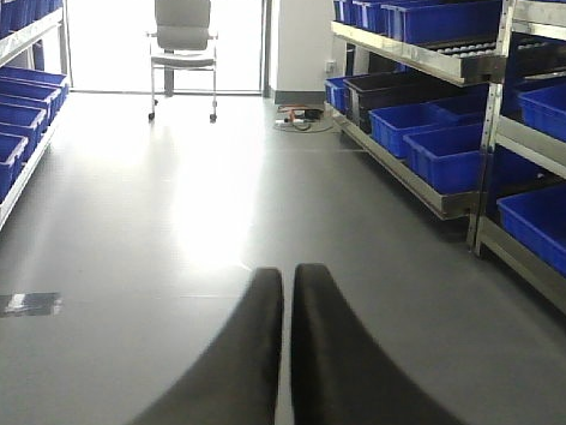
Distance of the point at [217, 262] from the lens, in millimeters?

approx. 2202 mm

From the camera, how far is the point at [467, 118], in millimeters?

approx. 2735 mm

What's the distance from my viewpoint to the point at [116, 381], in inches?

approx. 62.3 in

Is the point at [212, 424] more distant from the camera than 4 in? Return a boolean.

false

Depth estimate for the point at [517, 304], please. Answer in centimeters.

approx. 199.7 cm

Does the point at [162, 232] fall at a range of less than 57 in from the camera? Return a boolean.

false

